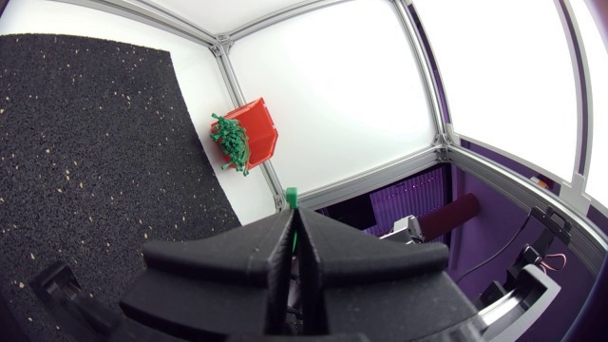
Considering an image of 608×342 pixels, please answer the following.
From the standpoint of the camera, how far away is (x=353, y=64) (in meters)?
0.746

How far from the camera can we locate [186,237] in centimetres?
29.8

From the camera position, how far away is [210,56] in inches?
26.81

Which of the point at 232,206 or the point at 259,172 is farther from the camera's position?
the point at 259,172

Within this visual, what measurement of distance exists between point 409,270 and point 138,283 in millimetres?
58

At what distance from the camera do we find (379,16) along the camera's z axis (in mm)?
682

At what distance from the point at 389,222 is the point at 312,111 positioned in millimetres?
2643

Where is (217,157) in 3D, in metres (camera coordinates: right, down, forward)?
(-0.199, 0.006, 0.526)

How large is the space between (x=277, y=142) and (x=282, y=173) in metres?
0.128

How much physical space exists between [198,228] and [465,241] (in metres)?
3.603

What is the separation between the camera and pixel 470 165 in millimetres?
597

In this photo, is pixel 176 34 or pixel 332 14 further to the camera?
pixel 332 14

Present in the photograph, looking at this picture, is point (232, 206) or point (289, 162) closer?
point (232, 206)

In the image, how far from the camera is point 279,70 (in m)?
0.769

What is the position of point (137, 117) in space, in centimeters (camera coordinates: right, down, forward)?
(-24.8, -5.9, 26.9)

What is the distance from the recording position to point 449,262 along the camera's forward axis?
9.134 feet

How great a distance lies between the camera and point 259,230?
6.8 centimetres
